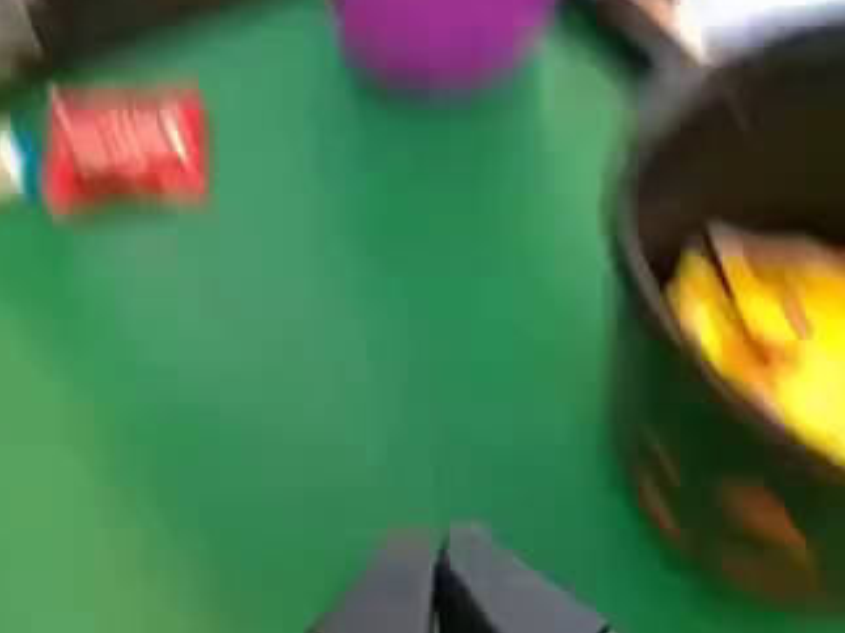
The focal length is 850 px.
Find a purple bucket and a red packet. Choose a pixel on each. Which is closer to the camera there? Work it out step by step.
Purple bucket: pixel (440, 3), depth: about 38.8 cm
Red packet: pixel (126, 134), depth: about 44.7 cm
Compare the depths: 38.8 < 44.7
Closer: purple bucket
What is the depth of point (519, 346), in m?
0.369
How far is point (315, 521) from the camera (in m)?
0.339
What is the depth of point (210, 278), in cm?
40.6
